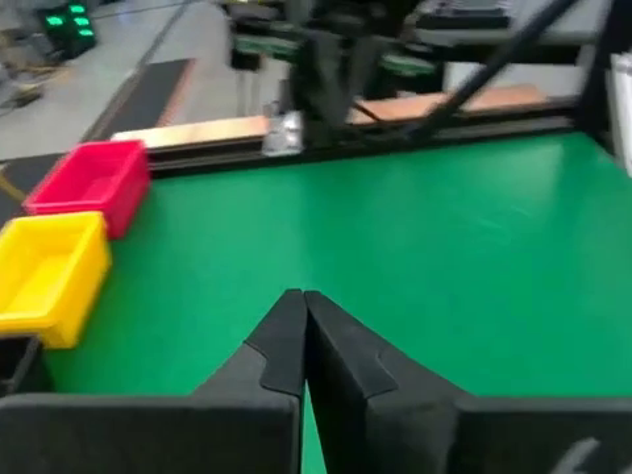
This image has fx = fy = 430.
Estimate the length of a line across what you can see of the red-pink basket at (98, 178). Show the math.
Actual span ≈ 12.5 cm
Edge pixels: (55, 168), (143, 194)
Span in pixels = √((143 − 55)² + (194 − 168)²) = 92 px
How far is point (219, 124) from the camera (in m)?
0.774
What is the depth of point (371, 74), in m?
0.359
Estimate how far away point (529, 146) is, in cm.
57.4
